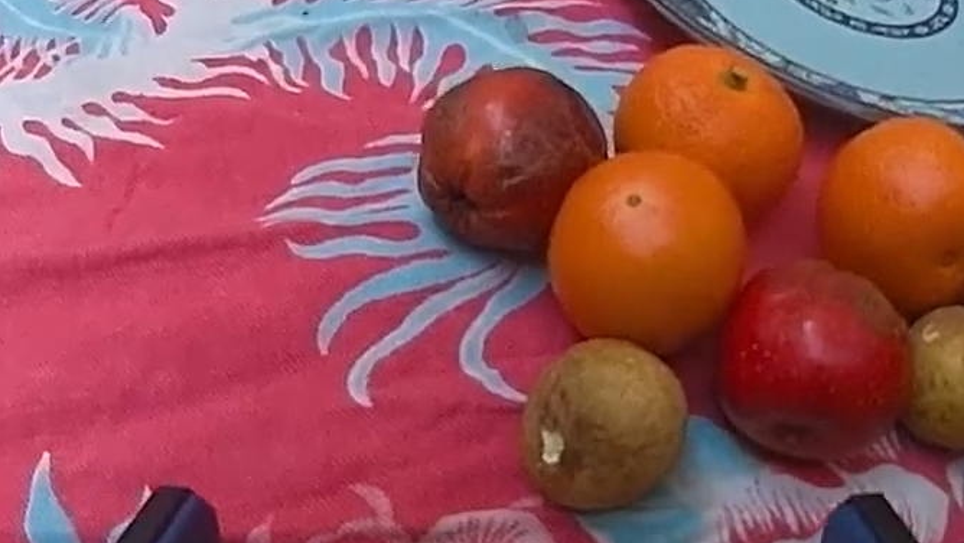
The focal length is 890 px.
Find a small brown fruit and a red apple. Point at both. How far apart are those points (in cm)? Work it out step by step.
Small brown fruit: pixel (603, 425), depth ≈ 11.8 cm
Red apple: pixel (811, 341), depth ≈ 12.1 cm
Difference across the image ≈ 3.2 cm
Depth difference = 12.1 - 11.8 = 0.3 cm
Distance = sqrt(difference across the image^2 + depth difference^2) = sqrt(3.2^2 + 0.3^2) = 3.2 cm
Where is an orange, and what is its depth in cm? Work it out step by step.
Location: (651, 230)
Edges: (551, 228), (742, 270)
Size in pixels = sqrt((742 - 551)^2 + (270 - 228)^2) = 196 px
Real size ≈ 2.9 cm
Depth = focal length * real size / size in pixels = 890 * 2.9 / 196 = 13.2 cm
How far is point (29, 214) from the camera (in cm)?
16.1
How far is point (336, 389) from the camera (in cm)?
14.1
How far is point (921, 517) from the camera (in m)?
0.13
